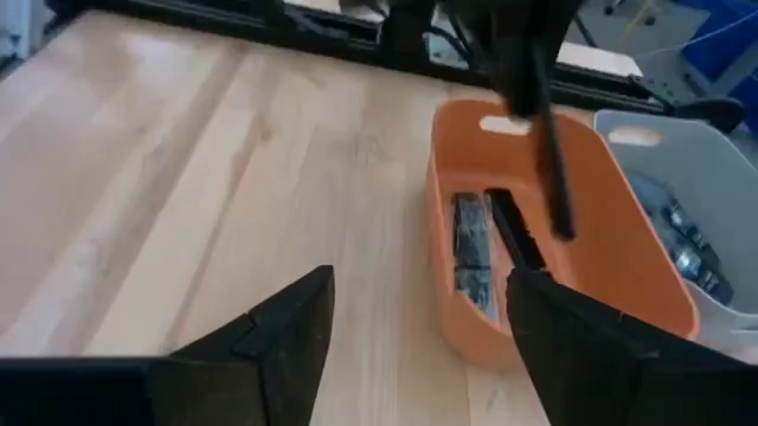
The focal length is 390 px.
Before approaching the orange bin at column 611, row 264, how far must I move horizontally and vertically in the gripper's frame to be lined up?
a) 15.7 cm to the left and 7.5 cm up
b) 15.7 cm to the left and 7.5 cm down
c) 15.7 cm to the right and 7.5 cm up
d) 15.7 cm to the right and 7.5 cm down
d
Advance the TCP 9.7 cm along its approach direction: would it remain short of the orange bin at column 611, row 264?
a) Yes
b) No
a
